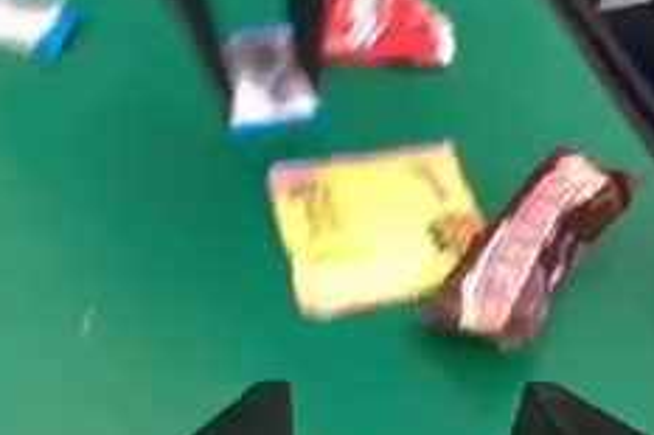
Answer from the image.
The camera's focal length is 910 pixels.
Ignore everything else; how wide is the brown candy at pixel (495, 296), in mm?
I'd put it at 30 millimetres.
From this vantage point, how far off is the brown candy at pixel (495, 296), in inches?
About 12.0 inches from the camera.
